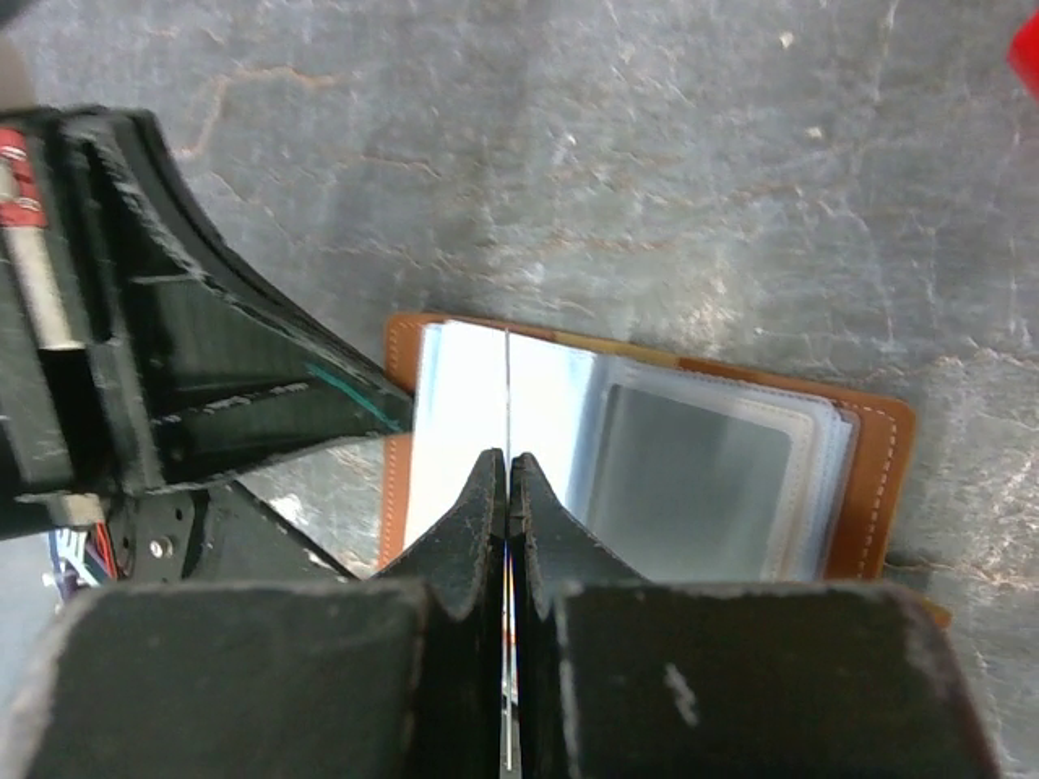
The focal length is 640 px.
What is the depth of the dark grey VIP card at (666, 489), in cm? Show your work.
Actual span ≈ 5.1 cm
Edge pixels: (594, 473), (774, 514)
Span in pixels = √((774 - 594)² + (514 - 473)²) = 185 px
Distance from the camera = focal length · actual span / span in pixels = 640 · 5.1 / 185 = 17.6 cm
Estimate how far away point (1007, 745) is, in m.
0.145
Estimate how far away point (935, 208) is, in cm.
14.7
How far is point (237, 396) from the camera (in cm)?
18.8
